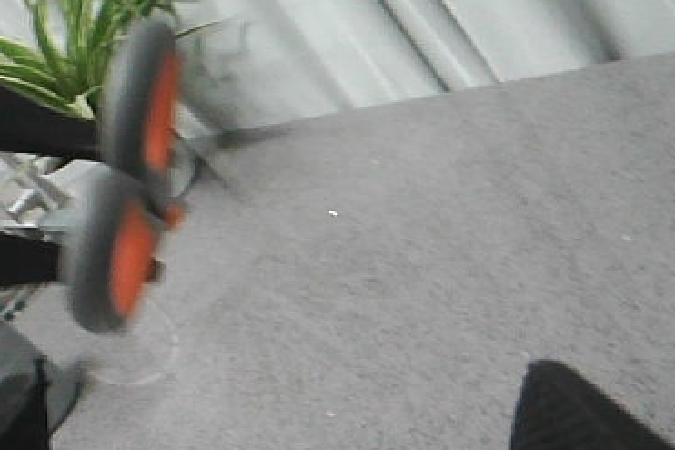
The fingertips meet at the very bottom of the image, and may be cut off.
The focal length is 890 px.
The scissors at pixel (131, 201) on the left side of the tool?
yep
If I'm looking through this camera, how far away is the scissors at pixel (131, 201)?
24.3 cm
